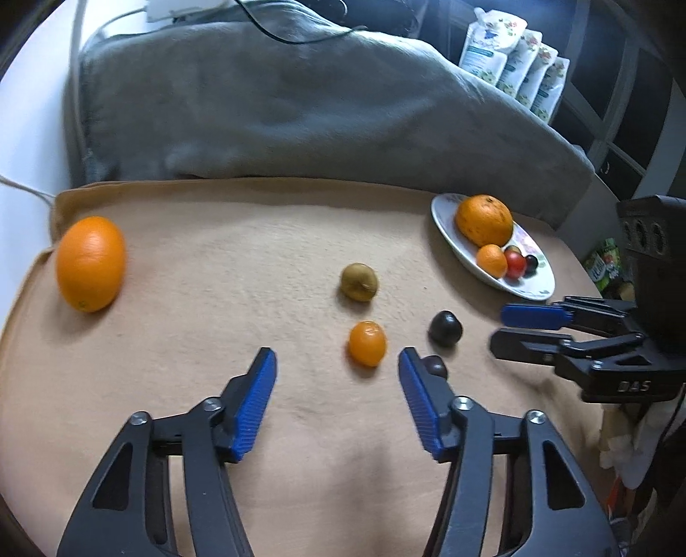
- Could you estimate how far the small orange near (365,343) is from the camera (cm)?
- About 15.7 cm.
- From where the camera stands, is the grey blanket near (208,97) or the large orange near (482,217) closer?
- The grey blanket.
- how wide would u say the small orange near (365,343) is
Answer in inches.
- About 0.9 in.
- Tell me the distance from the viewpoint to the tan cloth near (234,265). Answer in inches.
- About 7.6 in.
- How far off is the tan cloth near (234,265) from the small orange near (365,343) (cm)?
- About 11.6 cm.
